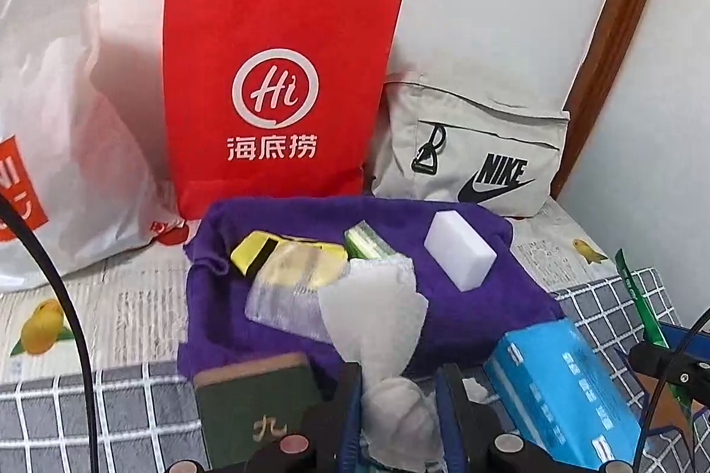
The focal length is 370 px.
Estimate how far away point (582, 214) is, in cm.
74.8
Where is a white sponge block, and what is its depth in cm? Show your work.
Position in the image: (453, 241)
Edges: (432, 222), (484, 278)
Size in the image = √((484 − 432)² + (278 − 222)²) = 76 px
Real size ≈ 8.7 cm
Distance from the camera = focal length × real size ÷ size in the image = 370 × 8.7 ÷ 76 = 42.4 cm
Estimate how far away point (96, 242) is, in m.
0.26
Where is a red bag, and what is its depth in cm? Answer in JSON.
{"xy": [273, 63], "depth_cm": 28.7}
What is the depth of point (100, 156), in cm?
22.8
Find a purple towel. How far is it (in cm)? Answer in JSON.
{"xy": [502, 309], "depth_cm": 39.4}
